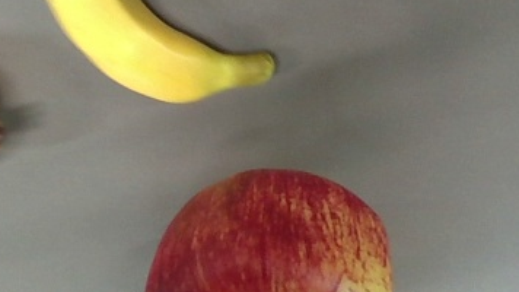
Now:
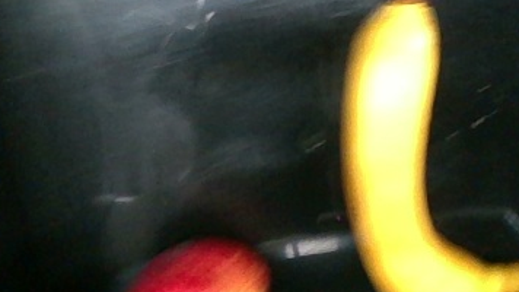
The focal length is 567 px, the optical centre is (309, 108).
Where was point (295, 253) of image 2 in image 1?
out of view
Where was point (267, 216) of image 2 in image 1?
out of view
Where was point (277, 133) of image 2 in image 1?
out of view
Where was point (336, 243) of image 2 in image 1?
out of view
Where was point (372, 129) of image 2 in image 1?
out of view
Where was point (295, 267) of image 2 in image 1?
out of view
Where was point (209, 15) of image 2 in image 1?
out of view
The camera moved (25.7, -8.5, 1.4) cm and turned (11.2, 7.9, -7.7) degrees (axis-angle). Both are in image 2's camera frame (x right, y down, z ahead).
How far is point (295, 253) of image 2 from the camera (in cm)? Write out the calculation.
Same point in image 1: out of view, so can't triangulate
Depth ≈ 32.8 cm
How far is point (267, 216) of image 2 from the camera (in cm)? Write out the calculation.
Same point in image 1: out of view, so can't triangulate
Depth ≈ 32.0 cm
